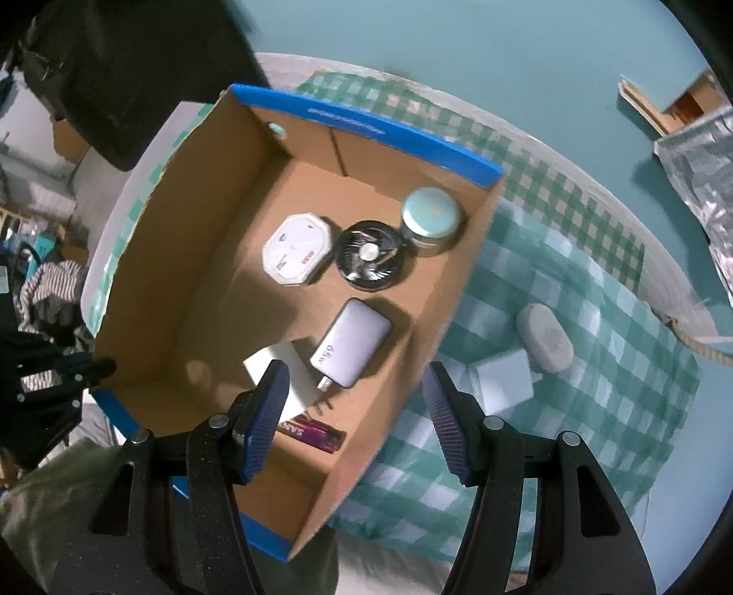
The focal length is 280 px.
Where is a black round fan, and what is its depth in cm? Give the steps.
Pixel: (370, 251)
Edges: (369, 220), (369, 291)
Span in the image = 291 - 220 = 71 px
True span ≈ 6.1 cm
Distance from the camera = focal length · true span / span in the image = 280 · 6.1 / 71 = 24.1 cm
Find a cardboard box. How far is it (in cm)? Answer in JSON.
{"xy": [194, 304], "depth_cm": 27.3}
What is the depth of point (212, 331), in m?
0.268
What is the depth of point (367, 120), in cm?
16.0
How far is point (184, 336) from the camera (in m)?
0.271
